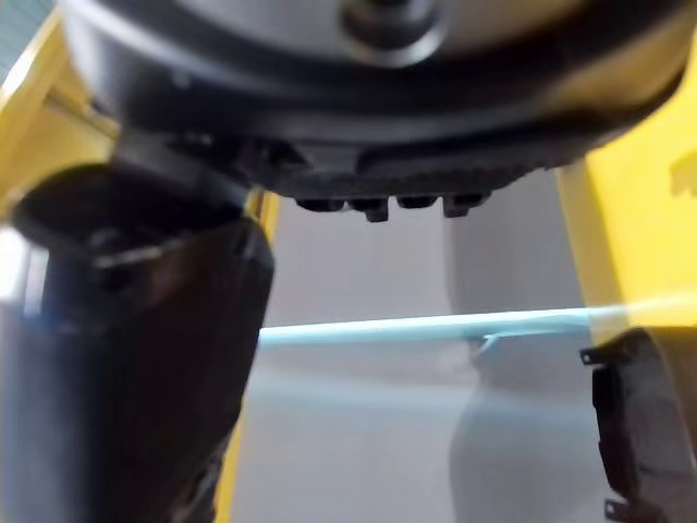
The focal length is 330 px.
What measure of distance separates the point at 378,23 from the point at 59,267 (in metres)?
0.054

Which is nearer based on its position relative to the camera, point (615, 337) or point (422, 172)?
point (422, 172)

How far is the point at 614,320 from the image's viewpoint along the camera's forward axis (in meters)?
0.257

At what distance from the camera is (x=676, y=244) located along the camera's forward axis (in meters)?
0.143

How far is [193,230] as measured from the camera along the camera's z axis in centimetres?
5.3

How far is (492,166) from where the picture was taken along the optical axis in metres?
0.061

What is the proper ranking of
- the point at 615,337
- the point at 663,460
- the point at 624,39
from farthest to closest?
the point at 615,337, the point at 663,460, the point at 624,39

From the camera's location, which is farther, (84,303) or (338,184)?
(338,184)

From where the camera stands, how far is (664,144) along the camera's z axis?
0.192m

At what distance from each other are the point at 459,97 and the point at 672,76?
40 mm

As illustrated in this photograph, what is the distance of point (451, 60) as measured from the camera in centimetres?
4.8

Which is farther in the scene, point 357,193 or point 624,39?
point 357,193

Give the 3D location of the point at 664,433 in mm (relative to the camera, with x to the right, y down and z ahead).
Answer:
(116, 62, 123)

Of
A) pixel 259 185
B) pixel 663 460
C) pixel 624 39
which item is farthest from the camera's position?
pixel 663 460

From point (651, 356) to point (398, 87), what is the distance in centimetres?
15.3

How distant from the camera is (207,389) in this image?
6.0 centimetres

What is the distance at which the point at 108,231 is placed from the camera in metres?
0.047

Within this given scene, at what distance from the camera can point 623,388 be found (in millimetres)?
168

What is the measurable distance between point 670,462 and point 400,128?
0.160 metres

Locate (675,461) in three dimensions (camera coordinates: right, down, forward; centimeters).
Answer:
(11.8, 7.1, 12.0)

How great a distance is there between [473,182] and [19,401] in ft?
0.283

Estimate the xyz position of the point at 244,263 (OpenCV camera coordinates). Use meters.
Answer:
(-0.021, -0.001, 0.062)

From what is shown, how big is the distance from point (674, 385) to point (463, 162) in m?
0.132
